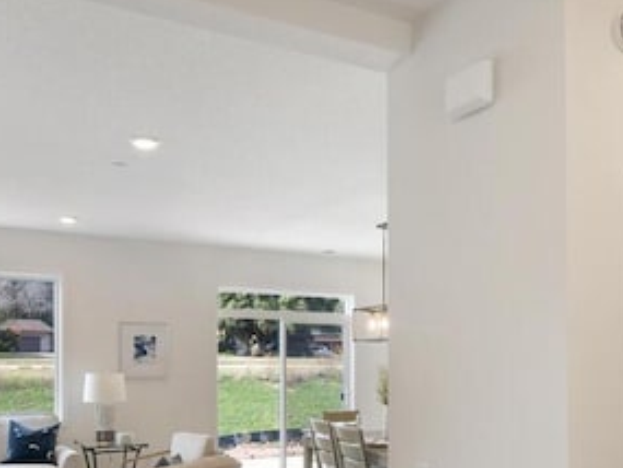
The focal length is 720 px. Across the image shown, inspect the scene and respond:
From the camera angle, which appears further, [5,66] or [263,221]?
[263,221]

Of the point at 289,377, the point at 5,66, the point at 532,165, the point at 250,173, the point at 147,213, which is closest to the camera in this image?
the point at 532,165

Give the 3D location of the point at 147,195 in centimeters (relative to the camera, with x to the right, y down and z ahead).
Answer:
(-129, -28, 593)

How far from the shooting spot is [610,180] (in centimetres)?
202

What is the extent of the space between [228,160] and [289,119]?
95 centimetres

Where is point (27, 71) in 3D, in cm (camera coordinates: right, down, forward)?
(-126, -71, 346)

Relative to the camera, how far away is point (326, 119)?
3.98 metres

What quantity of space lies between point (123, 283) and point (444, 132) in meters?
6.17

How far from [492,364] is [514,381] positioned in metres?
0.11

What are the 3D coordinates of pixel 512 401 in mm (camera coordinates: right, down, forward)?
(595, 493, 2046)

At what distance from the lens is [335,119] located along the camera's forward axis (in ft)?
13.0

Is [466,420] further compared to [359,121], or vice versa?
[359,121]

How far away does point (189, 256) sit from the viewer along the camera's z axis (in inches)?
331

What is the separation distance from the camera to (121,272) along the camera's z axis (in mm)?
8055

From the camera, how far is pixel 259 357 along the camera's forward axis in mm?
8812

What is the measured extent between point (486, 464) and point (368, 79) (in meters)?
1.95

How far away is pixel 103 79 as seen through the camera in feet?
11.6

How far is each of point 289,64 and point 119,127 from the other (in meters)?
1.37

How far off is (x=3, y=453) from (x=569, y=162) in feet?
21.3

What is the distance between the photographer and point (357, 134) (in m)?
4.21

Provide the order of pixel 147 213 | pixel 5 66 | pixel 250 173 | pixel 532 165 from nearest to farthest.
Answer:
pixel 532 165 → pixel 5 66 → pixel 250 173 → pixel 147 213

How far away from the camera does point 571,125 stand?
6.50 ft

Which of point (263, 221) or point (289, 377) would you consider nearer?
point (263, 221)
